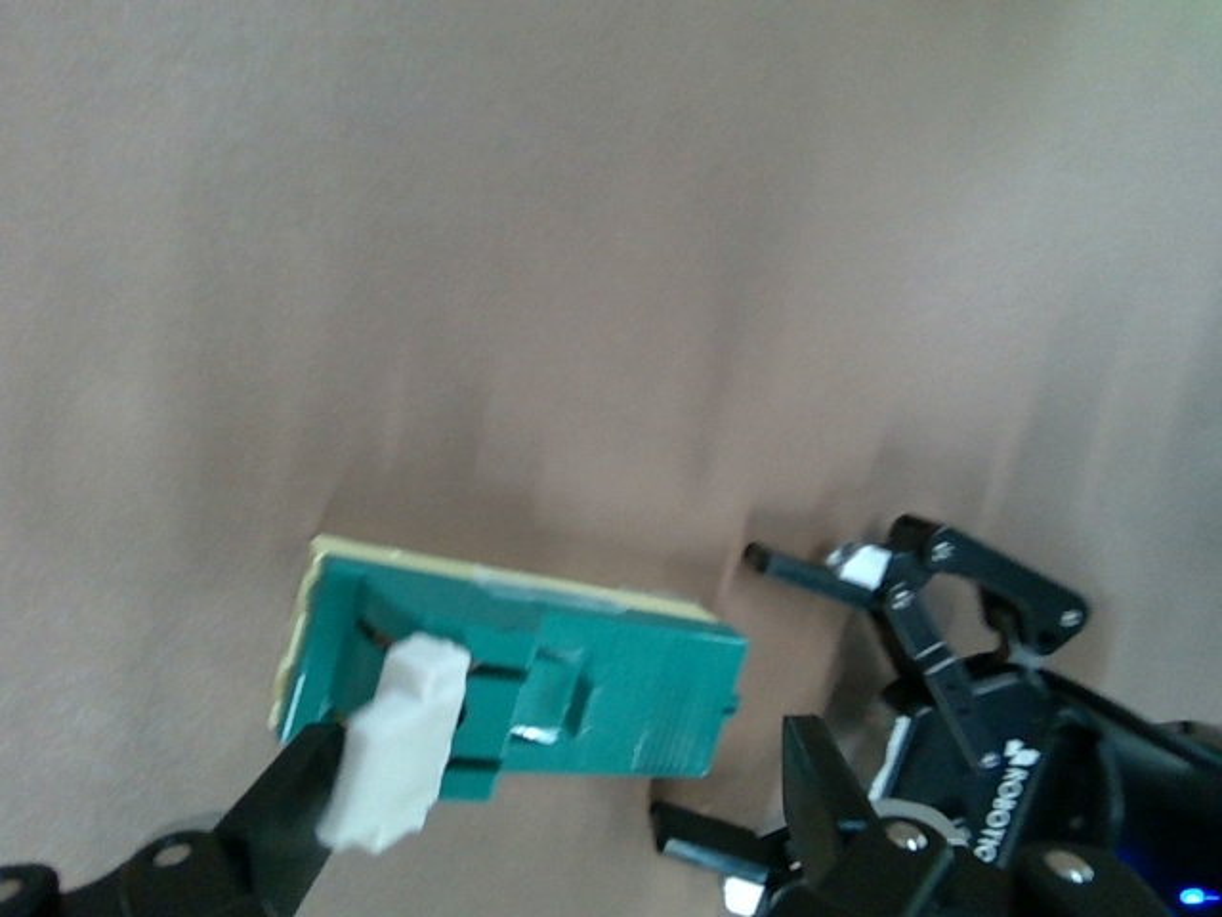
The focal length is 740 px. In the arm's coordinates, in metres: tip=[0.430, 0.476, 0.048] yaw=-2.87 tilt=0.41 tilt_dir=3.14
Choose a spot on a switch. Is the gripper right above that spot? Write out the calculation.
Switch: pixel (527, 690)
Where the gripper would land: (536, 683)
Gap right in the picture ≈ -0.001 m
Gap up in the picture ≈ -0.002 m
Picture right, in the arm's axes = (cos(yaw), sin(yaw)) = (cos(-2.87), sin(-2.87)) = (-0.963, -0.268)
Picture up, in the arm's axes = (-sin(yaw), cos(yaw)) = (0.268, -0.963)
Move = gap right × picture right + gap up × picture up = -0.001 × (-0.963, -0.268) + (-0.002) × (0.268, -0.963) = (0.000, 0.002) m
New position = tip + move = (0.430, 0.476) + (0.000, 0.002) = (0.430, 0.478) m
Length of the move = √(0.000² + 0.002²) = 0.002 m
Lined up (within 0.02 m)? 0.002 < 0.02, so yes
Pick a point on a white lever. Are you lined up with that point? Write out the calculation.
White lever: pixel (390, 746)
Where the gripper would land: (536, 683)
Gap right in the picture ≈ -0.038 m
Gap up in the picture ≈ 0.015 m, after correcting for the viewing angle (in raw pixels, the point is below the landing spot)
Picture right, in the arm's axes = (cos(yaw), sin(yaw)) = (cos(-2.87), sin(-2.87)) = (-0.963, -0.268)
Picture up, in the arm's axes = (-sin(yaw), cos(yaw)) = (0.268, -0.963)
Move = gap right × picture right + gap up × picture up = -0.038 × (-0.963, -0.268) + 0.015 × (0.268, -0.963) = (0.041, -0.004) m
New position = tip + move = (0.430, 0.476) + (0.041, -0.004) = (0.471, 0.472) m
Length of the move = √(0.041² + (-0.004)²) = 0.041 m
Lined up (within 0.02 m)? 0.041 ≥ 0.02, so no
